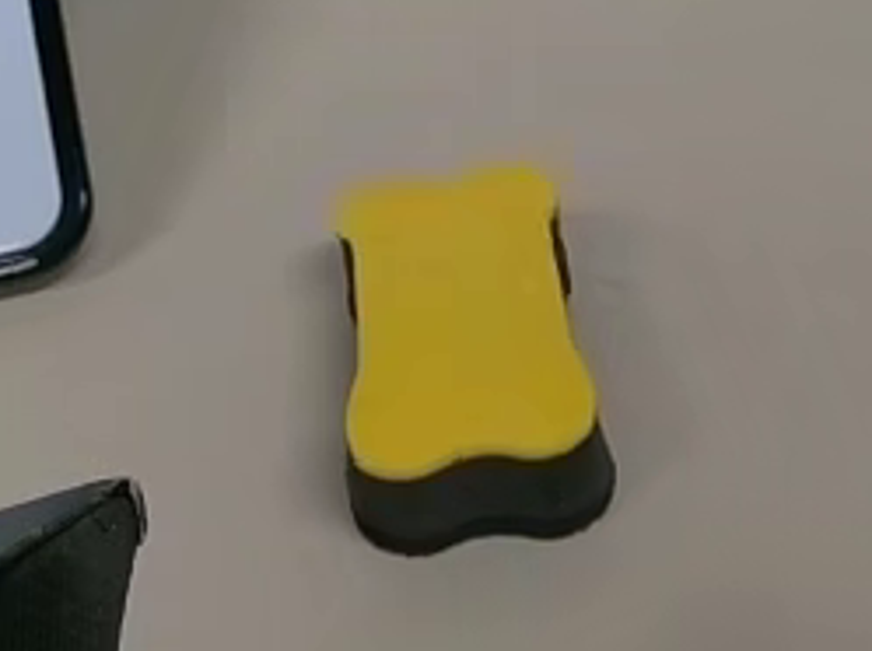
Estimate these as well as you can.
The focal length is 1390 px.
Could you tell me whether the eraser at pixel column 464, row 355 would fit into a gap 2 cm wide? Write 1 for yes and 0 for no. 0
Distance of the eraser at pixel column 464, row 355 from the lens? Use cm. 18.7 cm
